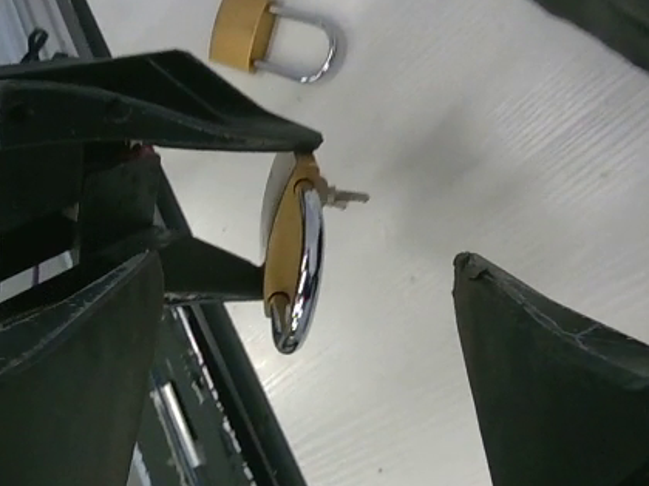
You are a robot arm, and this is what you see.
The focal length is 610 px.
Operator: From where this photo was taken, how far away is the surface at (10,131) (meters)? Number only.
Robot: 0.185
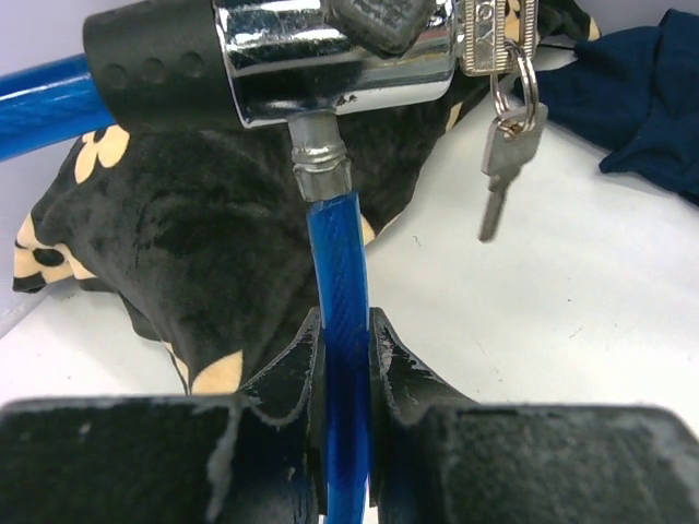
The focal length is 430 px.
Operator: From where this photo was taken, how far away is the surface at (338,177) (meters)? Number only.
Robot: 0.083
